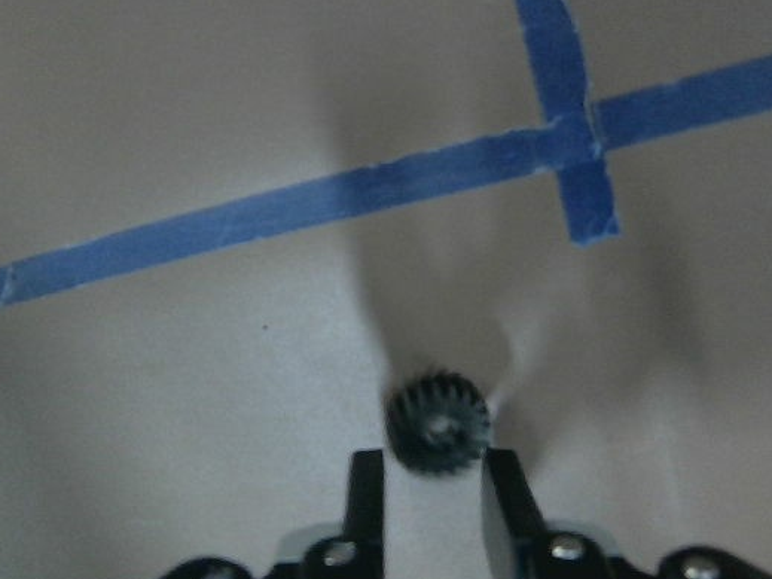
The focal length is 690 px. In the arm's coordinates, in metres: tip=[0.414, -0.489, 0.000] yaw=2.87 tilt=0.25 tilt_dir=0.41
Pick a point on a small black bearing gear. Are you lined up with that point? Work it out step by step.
Small black bearing gear: at (436, 426)
Going straight down, the gripper lands at: (437, 490)
Offset right in the image ≈ 0.000 m
Offset up in the image ≈ 0.020 m
Image right, in the arm's axes = (cos(yaw), sin(yaw)) = (cos(2.87), sin(2.87)) = (-0.963, 0.268)
Image up, in the arm's axes = (-sin(yaw), cos(yaw)) = (-0.268, -0.963)
Move = offset right * image right + offset up * image up = 0.000 * (-0.963, 0.268) + 0.020 * (-0.268, -0.963) = (-0.005, -0.019) m
New position = tip + move = (0.414, -0.489) + (-0.005, -0.019) = (0.409, -0.508) m
Distance to move = sqrt((-0.005)^2 + (-0.019)^2) = 0.01965 m
Lined up (within 0.02 m)? 0.01965 < 0.02, so yes
